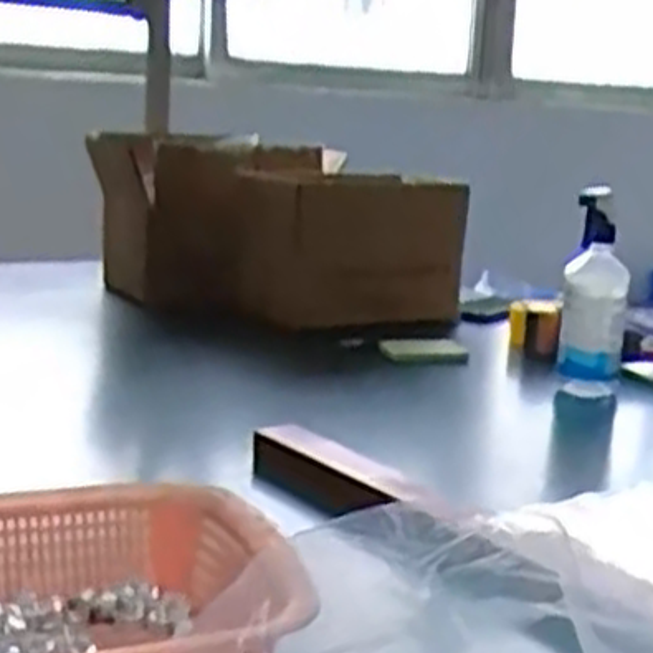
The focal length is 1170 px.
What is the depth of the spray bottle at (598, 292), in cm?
119.9
